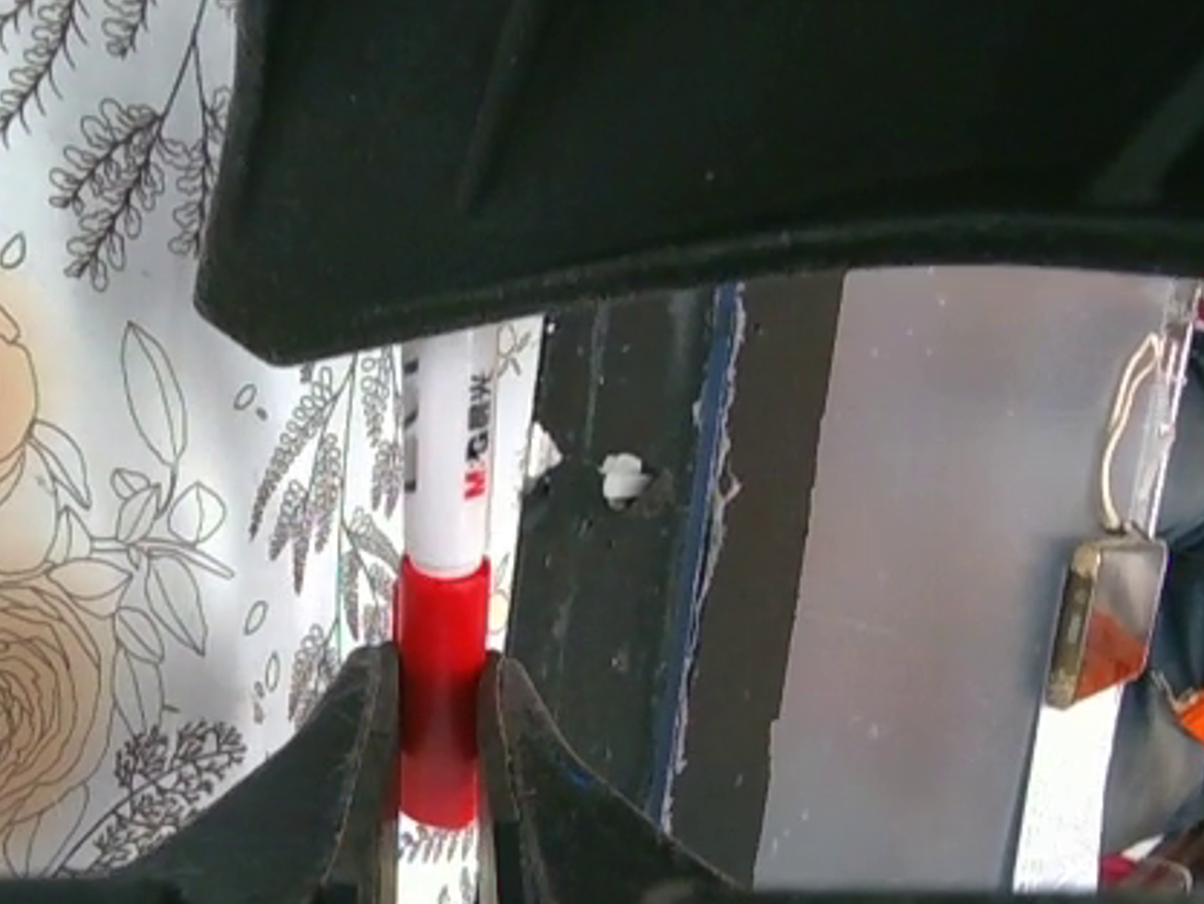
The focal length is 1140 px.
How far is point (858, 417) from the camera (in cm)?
32.7
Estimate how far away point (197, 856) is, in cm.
8.4
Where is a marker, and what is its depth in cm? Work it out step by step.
Location: (446, 581)
Edge pixels: (400, 575), (489, 578)
Size in pixels = √((489 − 400)² + (578 − 575)²) = 89 px
True size ≈ 1.0 cm
Depth = focal length × true size ÷ size in pixels = 1140 × 1.0 ÷ 89 = 12.8 cm
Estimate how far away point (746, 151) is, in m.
0.08
